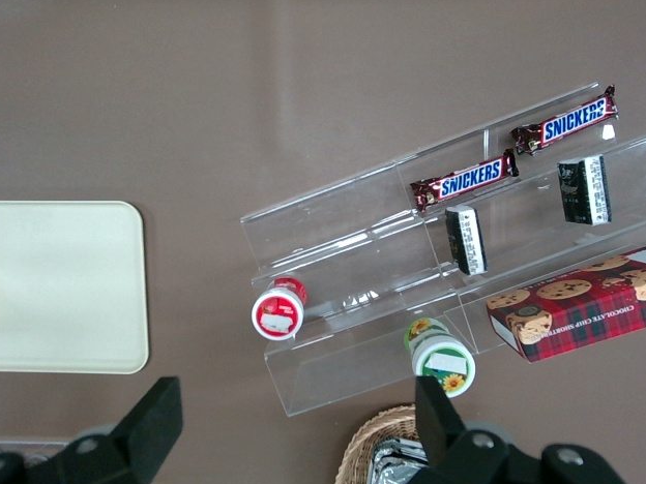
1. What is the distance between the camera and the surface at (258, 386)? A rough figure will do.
618 mm.
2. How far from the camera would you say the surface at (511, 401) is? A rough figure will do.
599 mm.
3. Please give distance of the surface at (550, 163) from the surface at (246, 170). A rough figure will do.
409 mm.
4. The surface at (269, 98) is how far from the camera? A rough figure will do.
563 mm.
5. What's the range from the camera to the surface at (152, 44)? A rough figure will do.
564 mm.
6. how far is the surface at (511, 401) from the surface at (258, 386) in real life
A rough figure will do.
372 mm.
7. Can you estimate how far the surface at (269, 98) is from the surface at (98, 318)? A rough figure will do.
406 mm.
